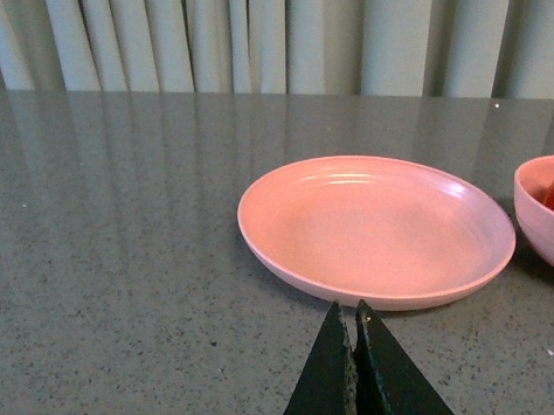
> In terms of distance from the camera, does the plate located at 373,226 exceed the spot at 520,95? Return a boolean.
false
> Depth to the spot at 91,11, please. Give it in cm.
about 66.0 centimetres
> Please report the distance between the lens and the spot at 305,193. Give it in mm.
about 398 millimetres
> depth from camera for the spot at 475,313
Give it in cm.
about 27.9 centimetres
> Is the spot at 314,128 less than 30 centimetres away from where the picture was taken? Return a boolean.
false
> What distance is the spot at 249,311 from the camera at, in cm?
about 28.2 centimetres
